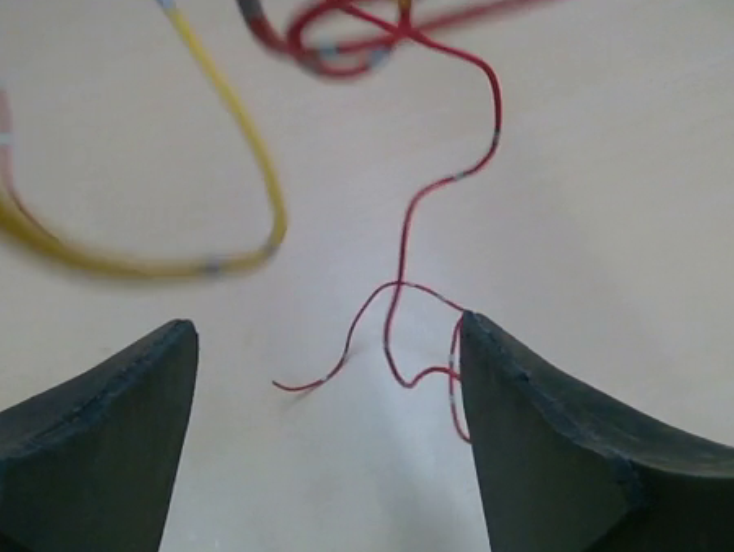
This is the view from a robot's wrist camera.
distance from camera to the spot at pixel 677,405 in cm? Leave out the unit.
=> 26.6
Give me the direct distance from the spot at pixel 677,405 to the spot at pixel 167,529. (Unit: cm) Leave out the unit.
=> 21.2
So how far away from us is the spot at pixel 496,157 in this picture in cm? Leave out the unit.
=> 33.0
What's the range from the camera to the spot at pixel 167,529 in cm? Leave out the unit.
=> 26.0
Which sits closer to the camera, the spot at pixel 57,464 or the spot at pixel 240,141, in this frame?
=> spot at pixel 57,464
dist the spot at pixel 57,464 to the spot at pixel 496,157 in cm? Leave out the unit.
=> 28.4
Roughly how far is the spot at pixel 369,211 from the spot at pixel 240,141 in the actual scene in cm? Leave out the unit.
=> 8.6
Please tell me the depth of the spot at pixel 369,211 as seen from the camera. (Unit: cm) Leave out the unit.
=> 32.1
